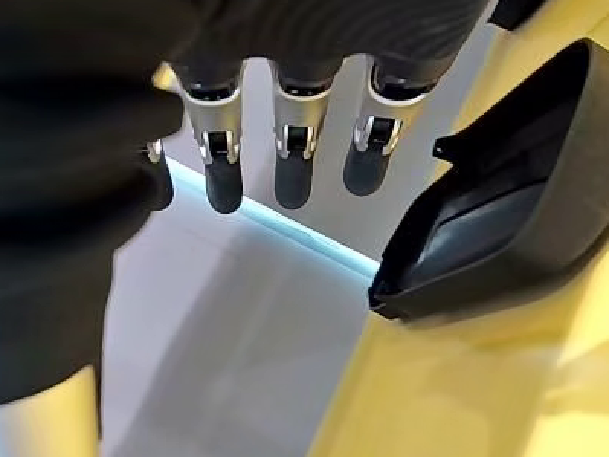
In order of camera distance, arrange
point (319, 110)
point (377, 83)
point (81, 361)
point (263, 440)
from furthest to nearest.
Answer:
1. point (263, 440)
2. point (319, 110)
3. point (377, 83)
4. point (81, 361)

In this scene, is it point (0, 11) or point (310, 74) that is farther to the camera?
point (310, 74)

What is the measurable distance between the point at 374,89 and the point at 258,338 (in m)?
0.665

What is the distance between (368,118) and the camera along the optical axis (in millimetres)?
159

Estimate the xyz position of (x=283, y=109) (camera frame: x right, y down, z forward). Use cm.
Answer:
(-0.8, -3.9, 16.7)

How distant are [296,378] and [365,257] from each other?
0.785 ft

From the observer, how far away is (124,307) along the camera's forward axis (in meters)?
0.727

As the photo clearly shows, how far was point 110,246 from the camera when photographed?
0.059 metres

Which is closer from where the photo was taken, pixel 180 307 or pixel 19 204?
pixel 19 204

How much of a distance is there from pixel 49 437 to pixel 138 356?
70.5 cm

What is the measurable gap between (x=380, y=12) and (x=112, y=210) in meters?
0.054

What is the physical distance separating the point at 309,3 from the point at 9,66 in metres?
0.047

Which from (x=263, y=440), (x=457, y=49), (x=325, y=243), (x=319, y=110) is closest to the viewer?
(x=457, y=49)

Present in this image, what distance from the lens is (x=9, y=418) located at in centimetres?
6.0

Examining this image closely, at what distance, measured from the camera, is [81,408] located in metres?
0.067

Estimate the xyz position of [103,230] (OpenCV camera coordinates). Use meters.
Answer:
(-0.025, 0.000, 0.058)

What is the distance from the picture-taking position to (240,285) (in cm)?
78.5

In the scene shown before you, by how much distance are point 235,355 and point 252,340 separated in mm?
37

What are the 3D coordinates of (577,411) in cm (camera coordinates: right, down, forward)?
(9.0, 6.1, 16.2)

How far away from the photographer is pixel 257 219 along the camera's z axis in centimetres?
82.2

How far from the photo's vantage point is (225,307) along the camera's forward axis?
768 mm

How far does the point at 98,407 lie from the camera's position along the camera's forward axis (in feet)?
0.234
